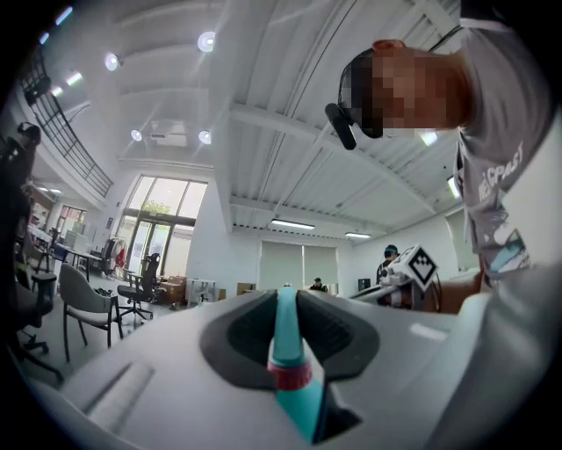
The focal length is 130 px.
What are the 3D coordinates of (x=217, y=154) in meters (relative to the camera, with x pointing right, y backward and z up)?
(-0.866, -1.479, 0.912)

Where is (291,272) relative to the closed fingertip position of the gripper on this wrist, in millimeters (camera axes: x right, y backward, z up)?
(247, -4801, -1807)

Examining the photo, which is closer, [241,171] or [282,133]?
[282,133]

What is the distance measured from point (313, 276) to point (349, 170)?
443.2 cm

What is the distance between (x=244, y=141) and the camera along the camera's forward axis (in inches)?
62.69

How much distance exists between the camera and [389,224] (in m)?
4.221

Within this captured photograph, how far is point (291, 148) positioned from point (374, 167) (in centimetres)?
123.6

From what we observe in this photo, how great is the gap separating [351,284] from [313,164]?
594.5 cm

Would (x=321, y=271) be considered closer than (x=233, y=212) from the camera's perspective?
No

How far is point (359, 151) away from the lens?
156.6 cm

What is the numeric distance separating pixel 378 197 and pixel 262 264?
413.3 centimetres

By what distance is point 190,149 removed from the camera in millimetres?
4288

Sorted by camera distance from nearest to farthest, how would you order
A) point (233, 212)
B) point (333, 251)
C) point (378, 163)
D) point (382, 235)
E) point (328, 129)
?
point (328, 129)
point (378, 163)
point (233, 212)
point (382, 235)
point (333, 251)

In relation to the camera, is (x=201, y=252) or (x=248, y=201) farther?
(x=201, y=252)

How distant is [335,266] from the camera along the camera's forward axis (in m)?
5.755

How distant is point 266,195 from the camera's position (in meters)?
2.799

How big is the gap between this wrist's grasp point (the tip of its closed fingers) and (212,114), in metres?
1.626

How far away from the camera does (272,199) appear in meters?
2.935

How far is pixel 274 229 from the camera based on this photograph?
499.1 cm

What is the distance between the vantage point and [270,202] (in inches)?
120.58

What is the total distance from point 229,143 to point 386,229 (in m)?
5.651

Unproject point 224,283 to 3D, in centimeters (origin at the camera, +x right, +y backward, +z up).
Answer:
(-195.0, -386.0, -190.7)

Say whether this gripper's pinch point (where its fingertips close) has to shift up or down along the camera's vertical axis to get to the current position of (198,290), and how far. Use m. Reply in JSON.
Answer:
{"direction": "down", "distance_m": 1.869}

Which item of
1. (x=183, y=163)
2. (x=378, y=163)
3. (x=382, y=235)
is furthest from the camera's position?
(x=382, y=235)

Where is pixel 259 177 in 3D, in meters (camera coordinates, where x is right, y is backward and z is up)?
(-0.452, -2.289, 0.848)

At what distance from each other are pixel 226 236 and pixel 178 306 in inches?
102.46

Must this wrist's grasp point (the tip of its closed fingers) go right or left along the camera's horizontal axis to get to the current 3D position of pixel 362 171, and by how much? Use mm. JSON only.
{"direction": "right", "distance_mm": 1352}
